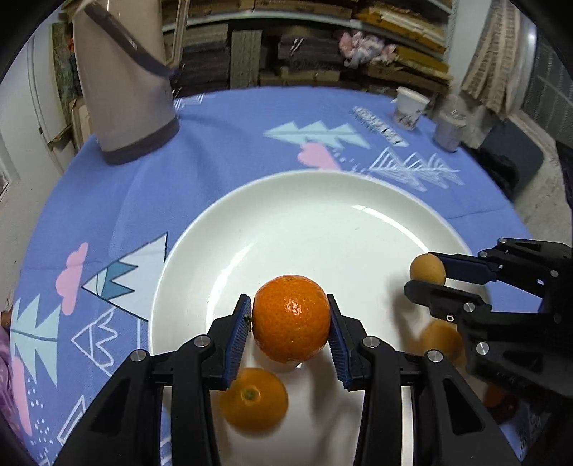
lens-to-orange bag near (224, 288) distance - no orange bag in view
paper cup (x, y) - (410, 106)
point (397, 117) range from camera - 0.378 metres
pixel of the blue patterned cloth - (221, 143)
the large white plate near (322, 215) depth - 0.195 metres
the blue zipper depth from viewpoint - not in the image
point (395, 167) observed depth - 0.280 metres
